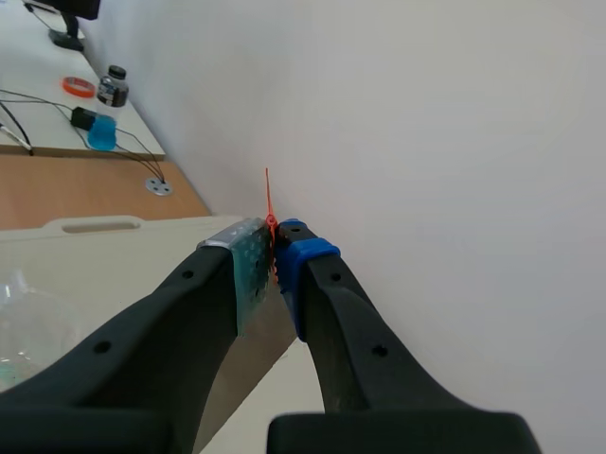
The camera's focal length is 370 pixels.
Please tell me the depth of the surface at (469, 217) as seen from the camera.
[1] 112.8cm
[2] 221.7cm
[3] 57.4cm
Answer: 3
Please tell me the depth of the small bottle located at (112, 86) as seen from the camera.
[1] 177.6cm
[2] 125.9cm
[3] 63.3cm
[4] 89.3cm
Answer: 4
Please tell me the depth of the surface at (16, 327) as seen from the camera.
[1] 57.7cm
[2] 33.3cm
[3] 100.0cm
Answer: 2
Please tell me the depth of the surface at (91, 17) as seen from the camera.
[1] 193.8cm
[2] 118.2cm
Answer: 2
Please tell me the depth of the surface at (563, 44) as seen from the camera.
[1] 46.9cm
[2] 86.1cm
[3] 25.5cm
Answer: 1
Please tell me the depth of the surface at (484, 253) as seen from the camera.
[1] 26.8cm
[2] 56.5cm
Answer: 2
